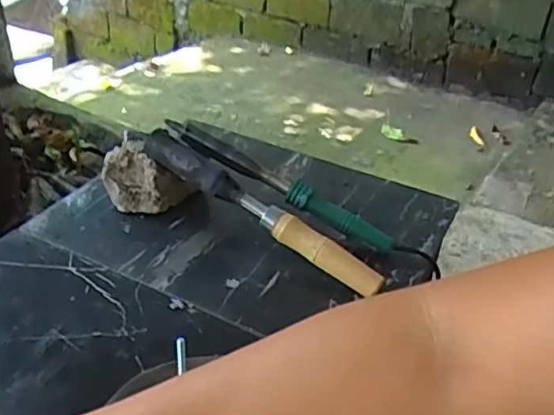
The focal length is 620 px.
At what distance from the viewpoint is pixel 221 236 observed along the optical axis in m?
0.706

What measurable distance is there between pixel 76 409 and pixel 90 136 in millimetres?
1333

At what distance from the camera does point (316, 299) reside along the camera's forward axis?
24.92 inches

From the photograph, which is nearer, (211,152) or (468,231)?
(211,152)

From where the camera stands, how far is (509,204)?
2179 mm

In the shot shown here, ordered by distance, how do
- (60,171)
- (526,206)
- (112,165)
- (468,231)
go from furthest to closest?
(526,206) > (468,231) > (60,171) > (112,165)

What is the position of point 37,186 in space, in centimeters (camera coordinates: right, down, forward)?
(-58.6, -5.1, 150.8)

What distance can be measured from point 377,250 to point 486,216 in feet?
4.607

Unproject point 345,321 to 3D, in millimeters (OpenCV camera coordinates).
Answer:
(38, 64, 349)

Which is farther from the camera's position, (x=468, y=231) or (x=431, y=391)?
(x=468, y=231)

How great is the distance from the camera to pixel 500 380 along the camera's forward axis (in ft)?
1.021

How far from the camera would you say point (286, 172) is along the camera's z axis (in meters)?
0.831

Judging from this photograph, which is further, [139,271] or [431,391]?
[139,271]

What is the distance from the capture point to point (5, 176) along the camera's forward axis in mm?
1404

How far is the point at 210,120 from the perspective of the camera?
2713 mm

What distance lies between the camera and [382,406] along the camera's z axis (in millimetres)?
331

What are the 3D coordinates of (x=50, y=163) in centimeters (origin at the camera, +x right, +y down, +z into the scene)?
(-59.4, -11.5, 161.4)

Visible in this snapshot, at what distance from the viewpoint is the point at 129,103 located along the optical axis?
8.833ft

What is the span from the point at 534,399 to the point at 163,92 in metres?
2.601

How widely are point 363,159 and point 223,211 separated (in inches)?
74.15

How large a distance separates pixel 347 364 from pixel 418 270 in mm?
367

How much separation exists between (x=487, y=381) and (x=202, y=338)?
12.39 inches

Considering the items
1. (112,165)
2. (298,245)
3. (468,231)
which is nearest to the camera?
(298,245)
